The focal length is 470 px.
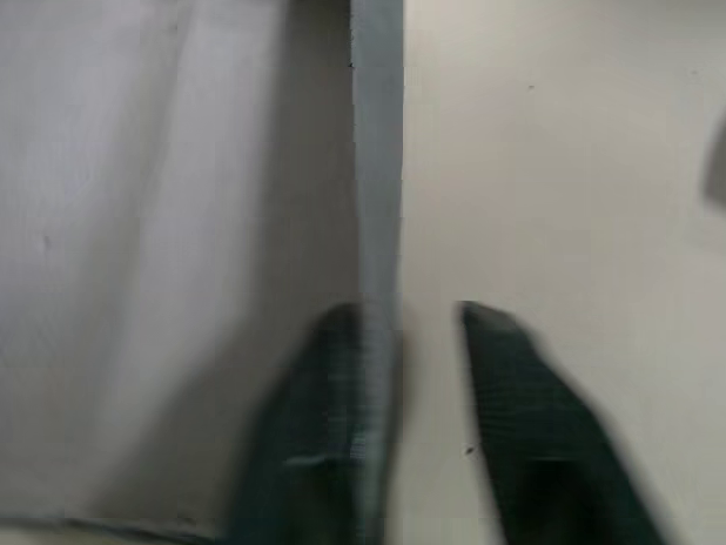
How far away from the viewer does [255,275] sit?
0.115 m

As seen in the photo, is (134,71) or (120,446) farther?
(134,71)

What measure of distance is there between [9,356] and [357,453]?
0.086 m

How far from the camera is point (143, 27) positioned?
0.144 metres

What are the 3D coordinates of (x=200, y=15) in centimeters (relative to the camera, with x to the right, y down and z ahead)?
(-5.2, -8.2, 14.7)

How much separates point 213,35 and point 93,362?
0.105 metres

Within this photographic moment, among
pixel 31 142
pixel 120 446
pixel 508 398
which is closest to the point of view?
pixel 508 398

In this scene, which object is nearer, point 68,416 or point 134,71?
point 68,416

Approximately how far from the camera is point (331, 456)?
0.059 metres

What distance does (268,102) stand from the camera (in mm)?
137

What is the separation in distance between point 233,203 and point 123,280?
0.033m

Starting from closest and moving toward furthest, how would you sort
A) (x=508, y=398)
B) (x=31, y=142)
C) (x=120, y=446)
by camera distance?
(x=508, y=398) < (x=120, y=446) < (x=31, y=142)

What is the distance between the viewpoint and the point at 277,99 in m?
0.138

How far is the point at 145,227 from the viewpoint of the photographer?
119 millimetres

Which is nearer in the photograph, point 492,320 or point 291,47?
point 492,320

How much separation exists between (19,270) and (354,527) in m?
0.099

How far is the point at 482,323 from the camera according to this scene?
0.273ft

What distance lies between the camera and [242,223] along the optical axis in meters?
0.121

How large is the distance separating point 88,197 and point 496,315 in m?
0.106

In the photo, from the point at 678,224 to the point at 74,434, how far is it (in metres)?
0.165

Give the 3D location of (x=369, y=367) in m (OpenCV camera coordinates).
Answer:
(0.001, 0.020, 0.096)

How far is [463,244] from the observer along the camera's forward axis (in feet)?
0.393

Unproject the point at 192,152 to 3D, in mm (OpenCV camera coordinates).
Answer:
(-48, -34, 129)
